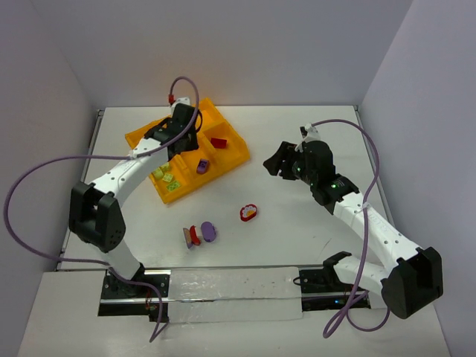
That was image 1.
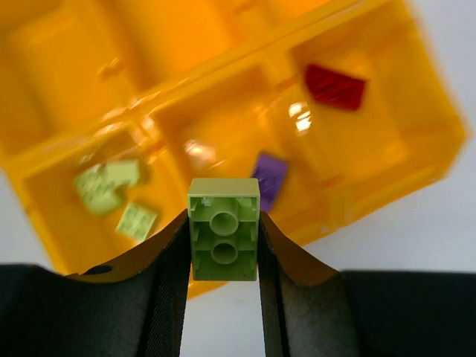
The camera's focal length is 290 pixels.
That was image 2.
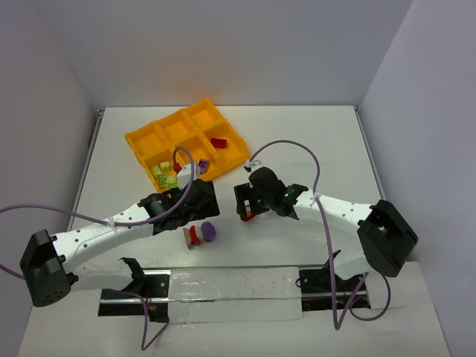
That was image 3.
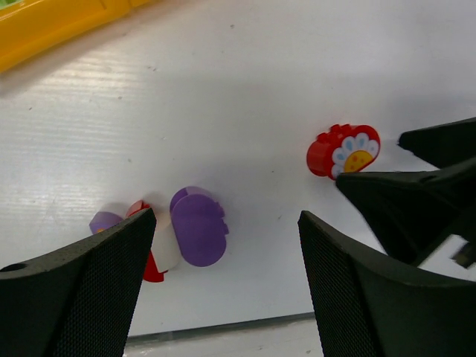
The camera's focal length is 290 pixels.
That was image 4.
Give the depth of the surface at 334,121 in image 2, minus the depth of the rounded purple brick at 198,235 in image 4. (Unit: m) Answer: 0.073 m
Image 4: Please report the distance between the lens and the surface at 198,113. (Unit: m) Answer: Approx. 0.251 m
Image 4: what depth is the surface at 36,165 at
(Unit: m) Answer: Approx. 0.225 m
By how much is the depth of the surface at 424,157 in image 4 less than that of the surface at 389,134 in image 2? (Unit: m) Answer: 0.067 m
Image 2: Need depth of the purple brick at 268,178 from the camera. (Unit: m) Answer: Approx. 0.289 m
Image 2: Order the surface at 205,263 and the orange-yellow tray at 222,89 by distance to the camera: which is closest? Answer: The surface at 205,263
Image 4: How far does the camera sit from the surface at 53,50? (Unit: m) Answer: Approx. 0.215 m
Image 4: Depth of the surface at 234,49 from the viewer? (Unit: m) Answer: Approx. 0.250 m
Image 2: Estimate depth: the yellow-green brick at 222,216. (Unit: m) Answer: Approx. 0.128 m
